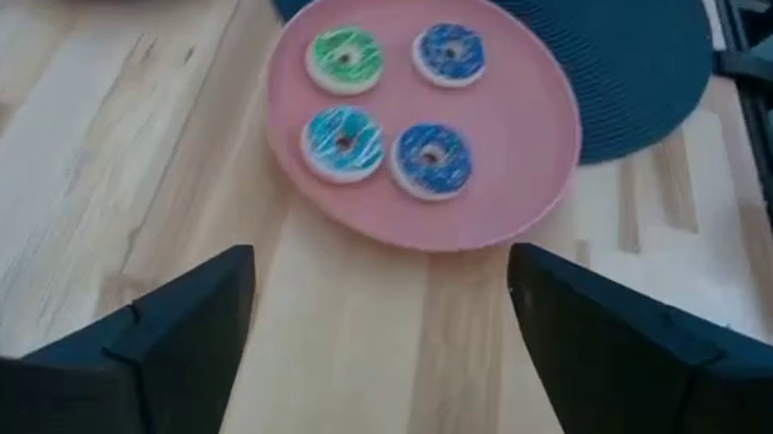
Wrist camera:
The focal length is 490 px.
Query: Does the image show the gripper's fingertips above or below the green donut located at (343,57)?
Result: The gripper's fingertips appear below the green donut located at (343,57) in the image.
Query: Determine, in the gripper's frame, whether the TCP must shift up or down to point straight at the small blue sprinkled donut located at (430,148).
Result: To aim directly at the small blue sprinkled donut located at (430,148), the end effector must shift, in its own frame, down.
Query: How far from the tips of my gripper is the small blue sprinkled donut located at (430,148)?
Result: The distance from the fingertips to the small blue sprinkled donut located at (430,148) is 19.5 centimetres.
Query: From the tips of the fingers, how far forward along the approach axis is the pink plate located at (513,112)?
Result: In the pointing direction, the distance still to close between the jaws and the pink plate located at (513,112) is 22.7 centimetres.
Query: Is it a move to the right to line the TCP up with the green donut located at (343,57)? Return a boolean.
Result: false
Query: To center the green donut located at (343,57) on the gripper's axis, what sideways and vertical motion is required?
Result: In gripper coordinates, pointing the fingers straight at the green donut located at (343,57) calls for a shift of 1.0 centimetres left and 2.5 centimetres up.
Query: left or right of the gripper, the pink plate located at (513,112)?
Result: Relative to the end effector, the pink plate located at (513,112) falls on the right.
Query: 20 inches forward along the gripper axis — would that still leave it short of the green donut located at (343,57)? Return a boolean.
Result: false
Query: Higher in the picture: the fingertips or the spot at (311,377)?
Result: The fingertips are higher in the picture.
